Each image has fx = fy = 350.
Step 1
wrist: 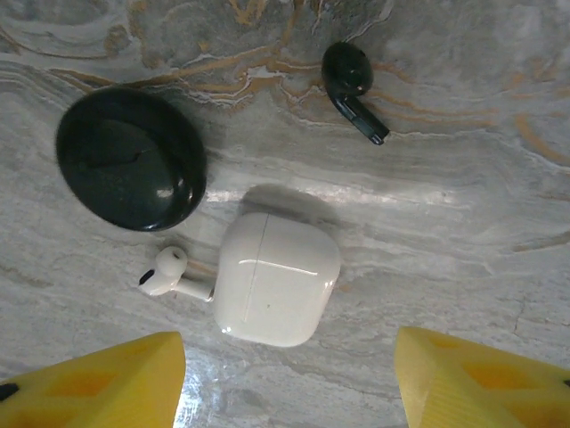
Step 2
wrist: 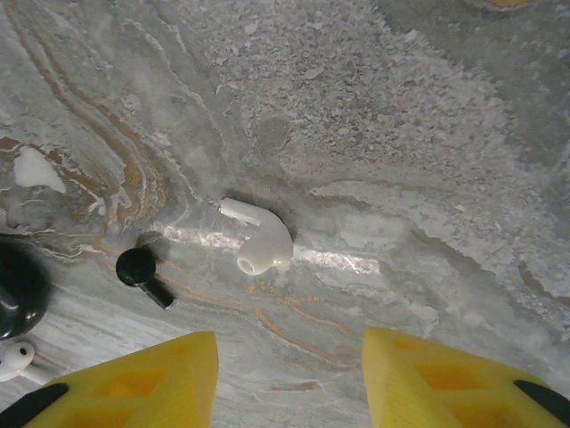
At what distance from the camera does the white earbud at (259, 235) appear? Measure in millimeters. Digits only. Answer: 125
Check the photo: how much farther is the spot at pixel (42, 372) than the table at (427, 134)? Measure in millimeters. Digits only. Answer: 83
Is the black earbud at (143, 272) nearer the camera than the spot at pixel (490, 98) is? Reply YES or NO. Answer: NO
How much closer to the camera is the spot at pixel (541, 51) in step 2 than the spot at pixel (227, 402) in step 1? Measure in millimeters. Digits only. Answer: 115
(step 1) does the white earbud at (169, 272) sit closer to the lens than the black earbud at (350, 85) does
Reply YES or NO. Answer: NO
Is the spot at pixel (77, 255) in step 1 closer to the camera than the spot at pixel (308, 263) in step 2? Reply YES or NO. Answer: NO
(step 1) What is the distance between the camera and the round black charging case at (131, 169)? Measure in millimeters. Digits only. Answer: 109
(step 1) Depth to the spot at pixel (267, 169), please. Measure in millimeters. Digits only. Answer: 123
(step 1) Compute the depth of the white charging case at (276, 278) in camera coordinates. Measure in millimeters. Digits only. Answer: 125
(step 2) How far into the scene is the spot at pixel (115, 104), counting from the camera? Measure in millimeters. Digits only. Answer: 121
